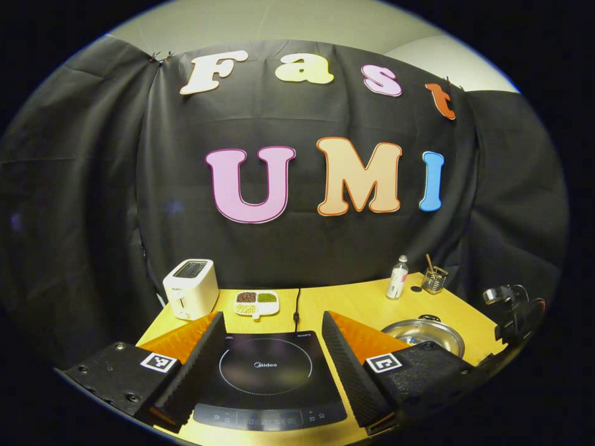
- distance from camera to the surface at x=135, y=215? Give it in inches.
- 23.6 inches
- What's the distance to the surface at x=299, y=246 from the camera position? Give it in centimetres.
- 71.8 centimetres
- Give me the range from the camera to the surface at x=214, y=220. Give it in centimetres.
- 67.2 centimetres
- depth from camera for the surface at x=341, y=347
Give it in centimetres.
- 8.9 centimetres
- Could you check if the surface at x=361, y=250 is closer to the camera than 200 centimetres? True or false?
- true
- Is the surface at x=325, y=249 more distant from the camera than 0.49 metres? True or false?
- true
